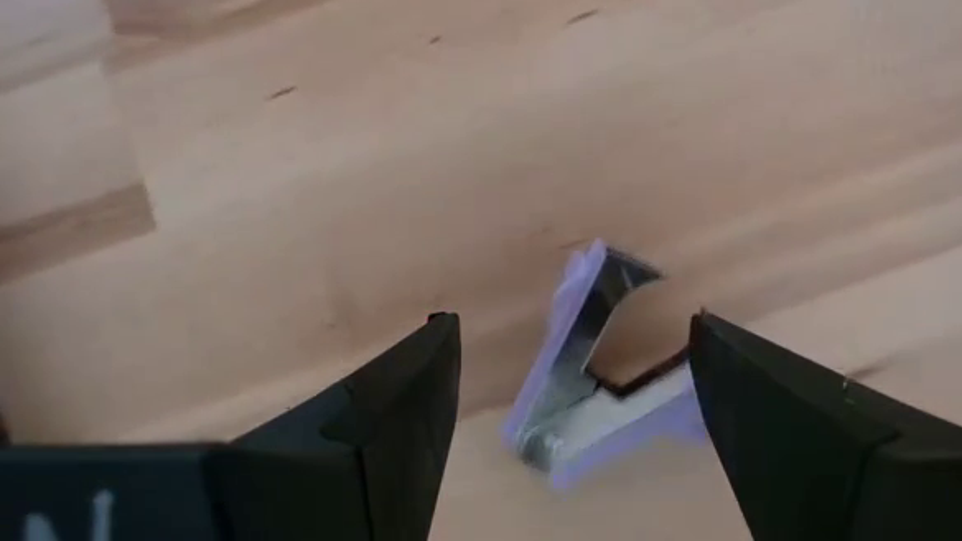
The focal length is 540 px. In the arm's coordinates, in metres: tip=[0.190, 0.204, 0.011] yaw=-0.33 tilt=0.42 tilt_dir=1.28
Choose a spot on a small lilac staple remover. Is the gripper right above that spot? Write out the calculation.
Small lilac staple remover: at (569, 380)
Going straight down, the gripper lands at: (575, 334)
Offset right in the image ≈ -0.001 m
Offset up in the image ≈ -0.011 m
Image right, in the arm's axes = (cos(yaw), sin(yaw)) = (cos(-0.33), sin(-0.33)) = (0.946, -0.324)
Image up, in the arm's axes = (-sin(yaw), cos(yaw)) = (0.324, 0.946)
Move = offset right * image right + offset up * image up = -0.001 * (0.946, -0.324) + (-0.011) * (0.324, 0.946) = (-0.005, -0.010) m
New position = tip + move = (0.190, 0.204) + (-0.005, -0.010) = (0.185, 0.194) m
Length of the move = sqrt((-0.005)^2 + (-0.010)^2) = 0.011 m
Lined up (within 0.02 m)? 0.011 < 0.02, so yes
